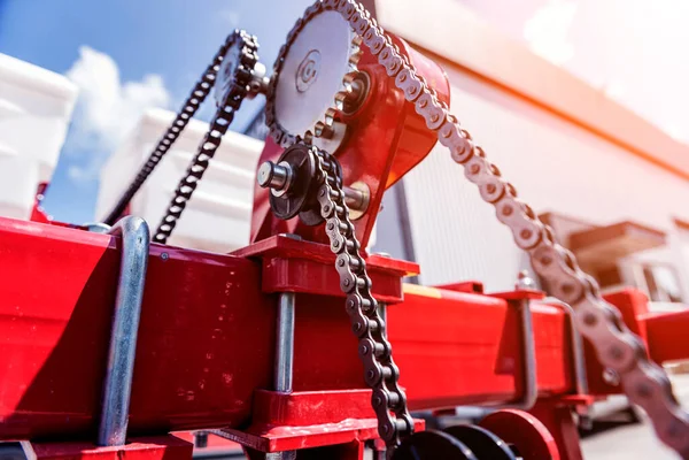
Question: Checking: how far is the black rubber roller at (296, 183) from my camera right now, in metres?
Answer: 0.327 metres

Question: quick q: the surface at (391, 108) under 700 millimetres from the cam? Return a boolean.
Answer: true

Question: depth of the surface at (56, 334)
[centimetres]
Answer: 24.9 centimetres

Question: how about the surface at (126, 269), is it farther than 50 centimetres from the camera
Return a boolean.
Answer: false

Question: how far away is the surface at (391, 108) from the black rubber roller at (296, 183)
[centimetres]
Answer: 9.3 centimetres

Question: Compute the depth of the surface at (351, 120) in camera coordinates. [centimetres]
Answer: 39.0 centimetres

